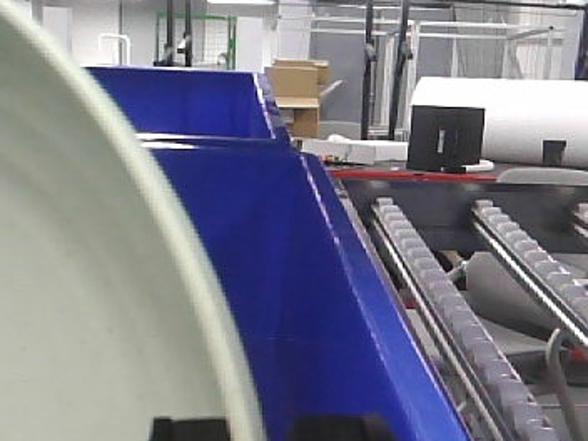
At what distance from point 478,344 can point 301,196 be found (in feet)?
0.84

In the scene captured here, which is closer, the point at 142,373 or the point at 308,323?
the point at 142,373

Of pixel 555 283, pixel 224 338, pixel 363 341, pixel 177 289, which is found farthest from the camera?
pixel 555 283

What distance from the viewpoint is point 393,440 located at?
0.363ft

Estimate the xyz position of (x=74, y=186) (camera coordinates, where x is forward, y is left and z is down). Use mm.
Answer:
(159, 42, -7)

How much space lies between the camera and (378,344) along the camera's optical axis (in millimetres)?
341

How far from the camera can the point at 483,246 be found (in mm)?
1213

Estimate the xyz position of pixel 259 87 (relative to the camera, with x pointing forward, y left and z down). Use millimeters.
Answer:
(973, 40, -155)

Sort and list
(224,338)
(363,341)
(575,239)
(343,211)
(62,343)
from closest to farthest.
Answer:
1. (224,338)
2. (62,343)
3. (363,341)
4. (343,211)
5. (575,239)

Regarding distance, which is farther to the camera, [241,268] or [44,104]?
[241,268]

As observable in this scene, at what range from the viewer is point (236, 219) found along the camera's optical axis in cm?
69.9

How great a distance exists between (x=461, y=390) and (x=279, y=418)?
0.23 m

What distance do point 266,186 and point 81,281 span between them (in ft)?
1.74

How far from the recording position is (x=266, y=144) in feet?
2.29

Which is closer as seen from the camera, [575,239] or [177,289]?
[177,289]

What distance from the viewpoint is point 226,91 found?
1.13 meters

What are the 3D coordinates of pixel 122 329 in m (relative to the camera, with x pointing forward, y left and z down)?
(0.160, 0.033, 0.021)

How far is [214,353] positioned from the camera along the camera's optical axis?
115 millimetres

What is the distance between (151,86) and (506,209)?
546 mm

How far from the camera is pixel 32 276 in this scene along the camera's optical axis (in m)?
0.17

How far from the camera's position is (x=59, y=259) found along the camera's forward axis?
16.7 cm

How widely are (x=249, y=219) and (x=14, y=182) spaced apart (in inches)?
20.97

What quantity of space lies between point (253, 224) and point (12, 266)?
53.1cm
